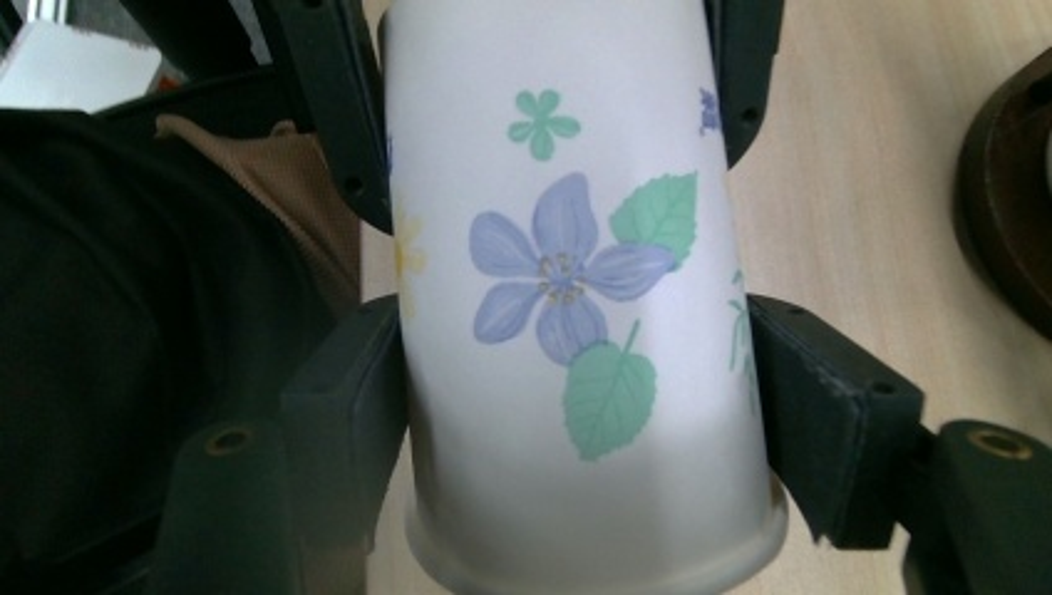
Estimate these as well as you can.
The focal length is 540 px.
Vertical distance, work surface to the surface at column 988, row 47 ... 0.00 meters
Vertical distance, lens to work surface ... 0.16 meters
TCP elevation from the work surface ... 0.05 meters
